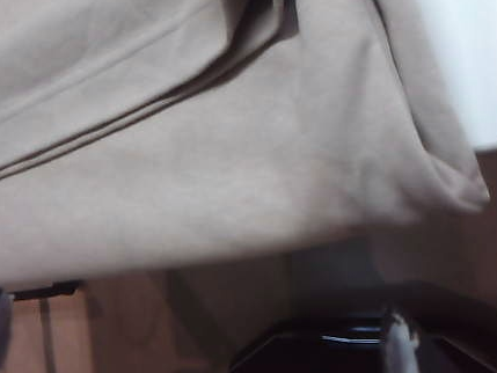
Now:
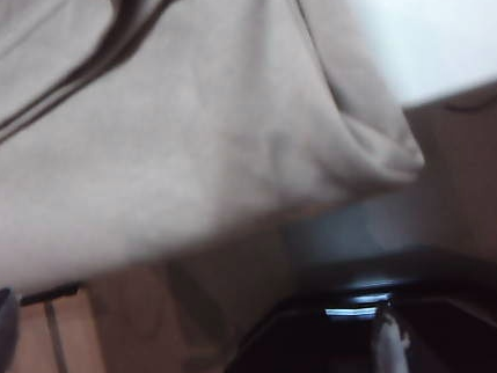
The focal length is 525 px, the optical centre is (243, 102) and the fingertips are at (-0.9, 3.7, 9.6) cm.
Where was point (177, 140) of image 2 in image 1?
[269, 157]
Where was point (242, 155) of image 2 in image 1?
[336, 175]
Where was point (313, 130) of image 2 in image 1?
[400, 161]
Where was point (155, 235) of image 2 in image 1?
[240, 236]
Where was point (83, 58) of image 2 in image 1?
[187, 77]
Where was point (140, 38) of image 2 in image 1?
[241, 67]
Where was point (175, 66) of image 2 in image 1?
[274, 94]
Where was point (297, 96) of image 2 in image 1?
[389, 132]
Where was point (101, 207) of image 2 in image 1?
[188, 207]
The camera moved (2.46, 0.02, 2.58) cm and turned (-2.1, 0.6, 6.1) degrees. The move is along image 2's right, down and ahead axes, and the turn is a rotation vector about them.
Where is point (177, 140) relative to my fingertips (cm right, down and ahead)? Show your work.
Same point in image 1: (269, 157)
Lens distortion: small
With the camera's turn undone = (269, 157) rotated by (2.1, -0.6, -6.1) degrees = (268, 135)
Disparity in x = 268 − 177 = 91 px
Pixels from centre = 268 − 243 = 25 px
Depth = (focal length × move right − pixels from centre × move ahead) / disparity = (525 × 2.46 − 25 × 2.58) / 91 = (1291.5 − 64.5) / 91 = 1227 / 91 = 13.5 cm
Right of the camera = (x − centre x) × depth / focal length = (177 − 243) × 13.5 / 525 = -1.7 cm
Down from the camera = (y − centre y) × depth / focal length = (140 − 102) × 13.5 / 525 = 1.0 cm
From the fingertips = (right, down, depth) − fingertips = (-1.7, 1.0, 13.5) − (-0.9, 3.7, 9.6) = (-0.8, -2.7, 3.9) cm
Between the fingers? no
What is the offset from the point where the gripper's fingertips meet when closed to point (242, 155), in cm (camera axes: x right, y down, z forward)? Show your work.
Same point in image 1: (336, 175)
Lens distortion: small
With the camera's turn undone = (336, 175) rotated by (2.1, -0.6, -6.1) degrees = (336, 145)
Disparity in x = 336 − 242 = 94 px
Pixels from centre = 336 − 243 = 93 px
Depth = (focal length × move right − pixels from centre × move ahead) / disparity = (525 × 2.46 − 93 × 2.58) / 94 = (1291.5 − 239.94) / 94 = 1051.56 / 94 = 11.2 cm
Right of the camera = (x − centre x) × depth / focal length = (242 − 243) × 11.2 / 525 = 0.0 cm
Down from the camera = (y − centre y) × depth / focal length = (155 − 102) × 11.2 / 525 = 1.1 cm
From the fingertips = (right, down, depth) − fingertips = (0.0, 1.1, 11.2) − (-0.9, 3.7, 9.6) = (0.9, -2.6, 1.6) cm
Between the fingers? no
